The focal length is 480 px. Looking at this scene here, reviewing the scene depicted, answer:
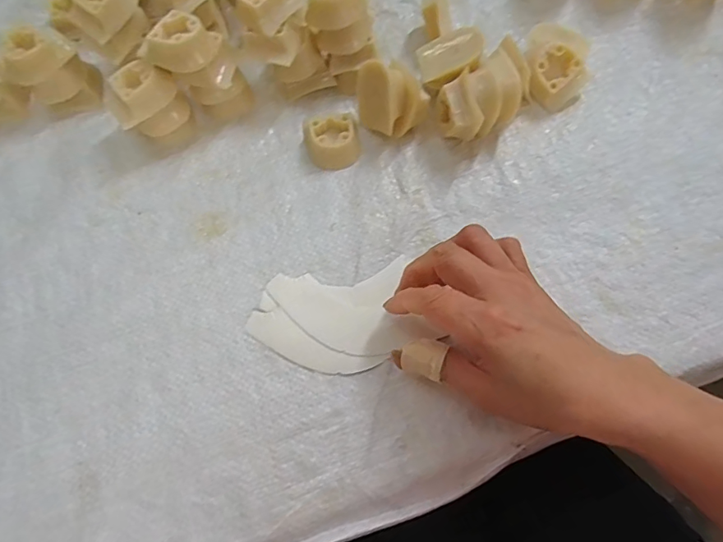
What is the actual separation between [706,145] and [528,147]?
127 millimetres

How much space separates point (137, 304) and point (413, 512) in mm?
215

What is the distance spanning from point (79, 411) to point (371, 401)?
0.578 ft

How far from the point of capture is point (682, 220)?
1.070 feet

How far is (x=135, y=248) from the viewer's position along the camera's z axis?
32.2 centimetres

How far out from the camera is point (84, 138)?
0.35 metres

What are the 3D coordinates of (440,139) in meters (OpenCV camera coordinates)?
(0.058, -0.097, 0.350)

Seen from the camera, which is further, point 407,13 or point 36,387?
point 407,13

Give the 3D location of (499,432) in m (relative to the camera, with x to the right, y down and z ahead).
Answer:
(0.082, 0.096, 0.284)

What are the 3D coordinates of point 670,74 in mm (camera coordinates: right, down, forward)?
(239, -152, 367)

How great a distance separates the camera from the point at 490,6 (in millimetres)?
392

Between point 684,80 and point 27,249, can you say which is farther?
point 684,80

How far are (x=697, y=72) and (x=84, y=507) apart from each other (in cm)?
51.5

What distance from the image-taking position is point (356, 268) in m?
0.32

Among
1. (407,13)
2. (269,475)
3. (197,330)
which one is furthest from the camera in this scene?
(407,13)

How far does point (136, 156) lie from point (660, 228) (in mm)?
372

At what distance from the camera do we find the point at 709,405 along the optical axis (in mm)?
232

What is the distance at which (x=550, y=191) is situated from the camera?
13.18 inches

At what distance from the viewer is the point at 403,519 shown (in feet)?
0.90

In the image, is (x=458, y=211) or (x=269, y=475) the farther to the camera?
(x=458, y=211)

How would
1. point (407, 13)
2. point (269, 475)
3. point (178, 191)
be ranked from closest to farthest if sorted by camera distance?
1. point (269, 475)
2. point (178, 191)
3. point (407, 13)

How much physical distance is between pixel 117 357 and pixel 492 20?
376 mm

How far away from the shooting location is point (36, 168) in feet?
1.13
